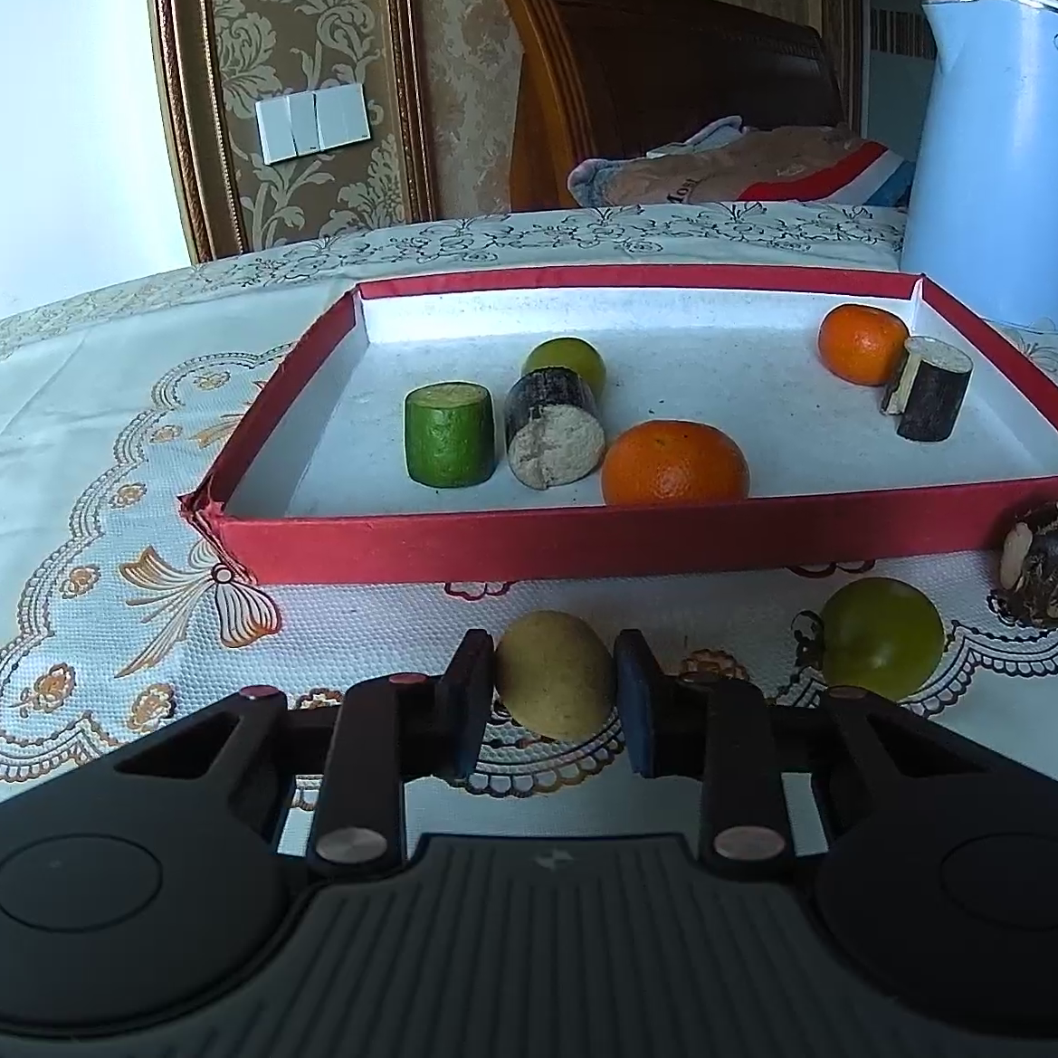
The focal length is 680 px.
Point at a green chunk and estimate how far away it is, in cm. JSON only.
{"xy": [451, 434], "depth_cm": 22.8}
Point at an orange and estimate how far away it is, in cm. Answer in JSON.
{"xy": [676, 468], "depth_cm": 18.8}
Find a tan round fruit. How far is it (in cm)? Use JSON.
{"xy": [554, 674], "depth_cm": 13.7}
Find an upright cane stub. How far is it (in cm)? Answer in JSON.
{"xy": [930, 387], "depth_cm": 23.7}
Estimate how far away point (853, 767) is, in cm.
7.5
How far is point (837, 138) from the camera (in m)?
1.602
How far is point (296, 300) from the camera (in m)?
0.415
